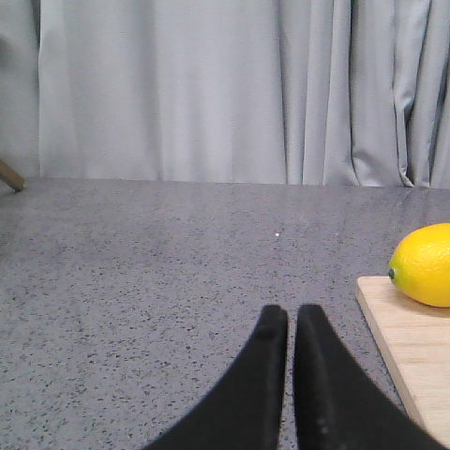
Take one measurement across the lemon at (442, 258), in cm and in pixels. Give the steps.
Actual span ≈ 6.6 cm
Endpoints: (442, 223), (442, 307)
Apparent span = 307 - 223 = 84 px
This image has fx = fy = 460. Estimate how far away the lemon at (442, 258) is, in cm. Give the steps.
Distance = focal length * actual span / apparent span = 460 * 6.6 / 84 = 36.1 cm
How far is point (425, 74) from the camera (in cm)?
68.1
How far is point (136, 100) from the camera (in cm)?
69.0
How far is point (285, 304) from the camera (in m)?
0.412
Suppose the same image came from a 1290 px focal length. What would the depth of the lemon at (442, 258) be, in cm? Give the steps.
Distance = focal length * actual span / apparent span = 1290 * 6.6 / 84 = 101.4 cm
